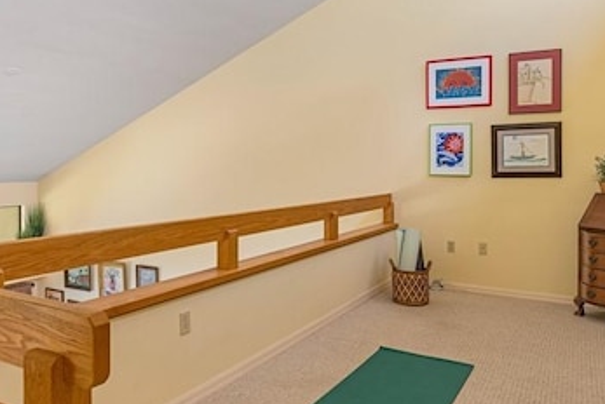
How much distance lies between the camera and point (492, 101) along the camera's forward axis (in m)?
4.47

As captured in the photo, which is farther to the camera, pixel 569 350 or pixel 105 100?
pixel 105 100

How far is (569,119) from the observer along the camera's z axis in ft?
13.8

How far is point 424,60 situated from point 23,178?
5.74 meters

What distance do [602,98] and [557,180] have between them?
731 mm

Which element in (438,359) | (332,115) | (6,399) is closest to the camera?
(6,399)

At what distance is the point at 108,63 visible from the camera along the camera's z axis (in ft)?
16.5

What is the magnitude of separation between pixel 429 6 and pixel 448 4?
0.18 m

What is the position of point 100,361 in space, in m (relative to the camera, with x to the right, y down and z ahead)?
(-0.34, 0.27, 0.86)

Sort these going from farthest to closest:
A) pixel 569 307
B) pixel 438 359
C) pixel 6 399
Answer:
1. pixel 569 307
2. pixel 438 359
3. pixel 6 399

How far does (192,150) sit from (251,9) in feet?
6.24

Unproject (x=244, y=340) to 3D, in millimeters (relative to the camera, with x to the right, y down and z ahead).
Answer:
(-332, 802, 2947)

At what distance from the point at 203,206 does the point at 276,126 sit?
139 cm

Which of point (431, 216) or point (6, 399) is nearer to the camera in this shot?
point (6, 399)

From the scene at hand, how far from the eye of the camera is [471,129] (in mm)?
4550

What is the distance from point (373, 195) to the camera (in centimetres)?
494

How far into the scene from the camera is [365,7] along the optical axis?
16.5 ft

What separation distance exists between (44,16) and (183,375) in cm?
308

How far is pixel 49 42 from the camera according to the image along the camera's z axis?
4317 mm

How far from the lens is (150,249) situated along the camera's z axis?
238 centimetres

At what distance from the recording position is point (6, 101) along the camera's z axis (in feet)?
16.4

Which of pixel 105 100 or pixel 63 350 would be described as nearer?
pixel 63 350

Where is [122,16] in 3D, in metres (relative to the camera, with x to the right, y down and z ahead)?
(-1.54, -1.60, 4.36)
